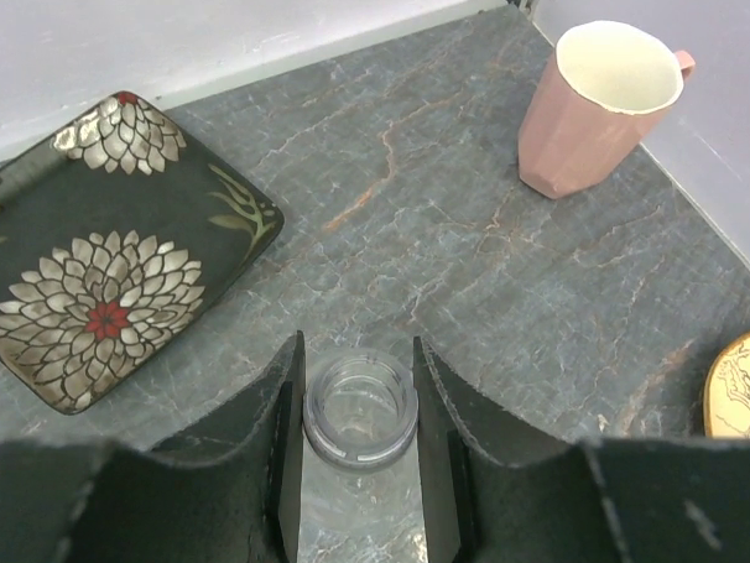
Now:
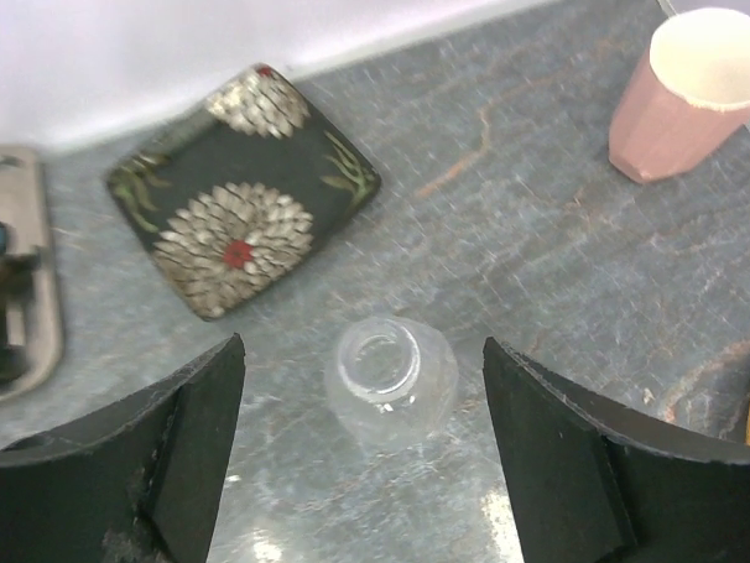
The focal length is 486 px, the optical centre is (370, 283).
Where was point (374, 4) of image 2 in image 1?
[252, 24]
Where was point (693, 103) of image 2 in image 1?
[608, 109]
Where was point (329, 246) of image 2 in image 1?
[227, 298]
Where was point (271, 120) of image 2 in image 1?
[139, 154]
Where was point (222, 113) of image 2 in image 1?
[72, 148]
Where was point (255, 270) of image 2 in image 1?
[134, 338]
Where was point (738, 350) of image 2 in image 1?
[675, 359]
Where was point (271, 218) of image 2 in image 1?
[151, 272]
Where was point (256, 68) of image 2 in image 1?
[118, 97]
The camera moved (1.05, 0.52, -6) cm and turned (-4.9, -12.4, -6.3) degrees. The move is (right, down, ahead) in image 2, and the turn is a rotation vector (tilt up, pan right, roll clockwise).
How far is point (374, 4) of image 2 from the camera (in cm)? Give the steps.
Same point in image 1: (252, 24)
Lens distortion: small
Corrected for the turn = (252, 24) rotated by (4.9, 12.4, 6.3) degrees = (388, -31)
Parallax in y = -31 - 4 = -35 px
Pixels from centre = -31 - 283 = -314 px
Depth = (focal length * move down - pixels from centre * move ahead) / parallax = (486 * 0.52 - (-314) * (-6)) / (-35) = (252.72 - 1884) / (-35) = -1631.28 / (-35) = 46.6 cm
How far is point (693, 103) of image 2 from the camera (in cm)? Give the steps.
Same point in image 1: (608, 109)
Lens distortion: small
Corrected for the turn = (608, 109) rotated by (4.9, 12.4, 6.3) degrees = (794, 68)
Parallax in x = 794 - 693 = 101 px
Pixels from centre = 794 - 370 = 424 px
Depth = (focal length * move right - pixels from centre * move ahead) / parallax = (486 * 1.05 - 424 * (-6)) / 101 = (510.3 - (-2544)) / 101 = 3054.3 / 101 = 30.2 cm
